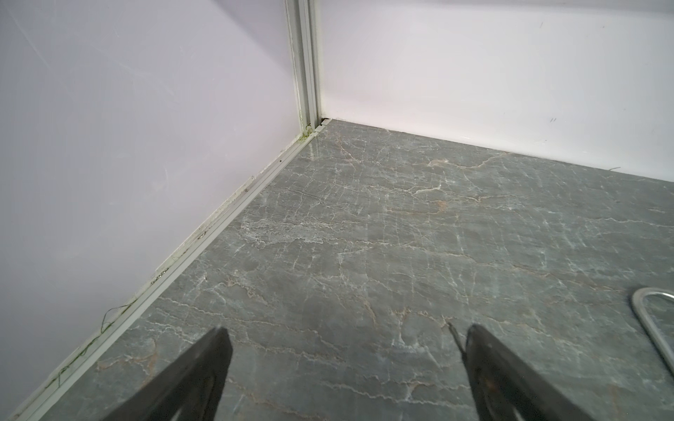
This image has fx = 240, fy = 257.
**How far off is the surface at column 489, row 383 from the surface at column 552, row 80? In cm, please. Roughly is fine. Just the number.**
41

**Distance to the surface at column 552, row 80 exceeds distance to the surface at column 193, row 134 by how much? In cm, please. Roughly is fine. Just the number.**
6

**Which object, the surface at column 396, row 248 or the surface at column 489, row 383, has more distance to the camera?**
surface at column 396, row 248

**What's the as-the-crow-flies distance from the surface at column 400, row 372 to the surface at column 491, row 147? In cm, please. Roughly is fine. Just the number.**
35

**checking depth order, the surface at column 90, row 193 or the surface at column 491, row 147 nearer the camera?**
surface at column 90, row 193

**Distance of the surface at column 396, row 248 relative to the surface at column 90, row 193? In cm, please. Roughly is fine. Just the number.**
27

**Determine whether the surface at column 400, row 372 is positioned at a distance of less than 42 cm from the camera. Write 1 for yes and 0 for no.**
1

